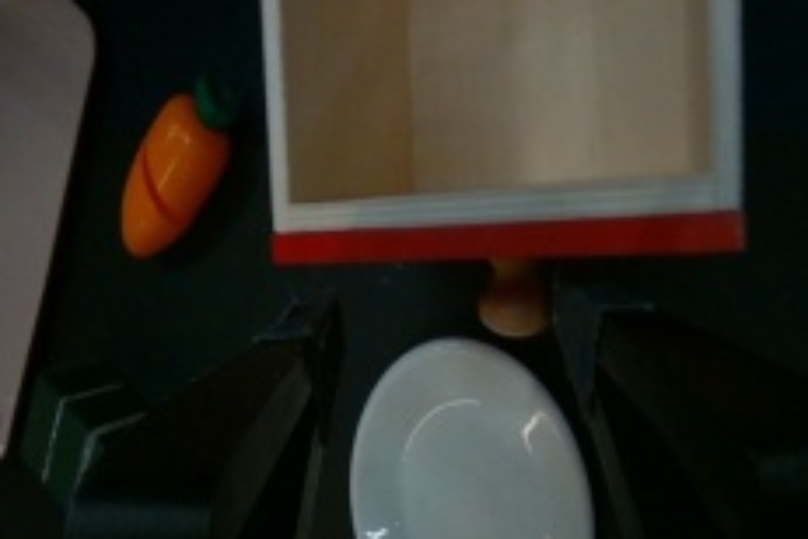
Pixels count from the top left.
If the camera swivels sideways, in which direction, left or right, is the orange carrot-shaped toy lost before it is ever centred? right
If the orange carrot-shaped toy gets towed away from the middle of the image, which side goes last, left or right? right
